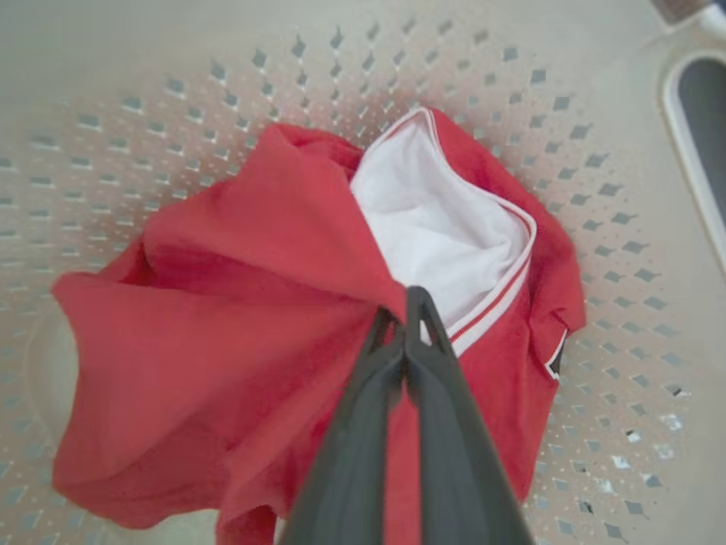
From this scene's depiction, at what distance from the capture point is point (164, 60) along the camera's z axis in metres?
0.19

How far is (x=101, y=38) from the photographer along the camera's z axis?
182mm

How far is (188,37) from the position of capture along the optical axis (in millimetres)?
187

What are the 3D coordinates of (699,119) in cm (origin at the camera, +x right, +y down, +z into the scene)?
(24.5, -11.2, 23.6)

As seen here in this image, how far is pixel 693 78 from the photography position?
226mm

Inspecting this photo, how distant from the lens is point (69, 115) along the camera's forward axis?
0.18 meters

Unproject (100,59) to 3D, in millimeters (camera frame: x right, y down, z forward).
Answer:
(-127, -104, 182)

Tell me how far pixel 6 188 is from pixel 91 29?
0.09 meters

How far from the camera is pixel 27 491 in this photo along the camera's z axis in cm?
16.5

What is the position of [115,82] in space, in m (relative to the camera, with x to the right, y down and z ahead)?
(-0.120, -0.092, 0.184)

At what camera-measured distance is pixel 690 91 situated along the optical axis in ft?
0.76

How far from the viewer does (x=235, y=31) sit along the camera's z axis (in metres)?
0.19

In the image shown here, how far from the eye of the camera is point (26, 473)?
0.17 meters
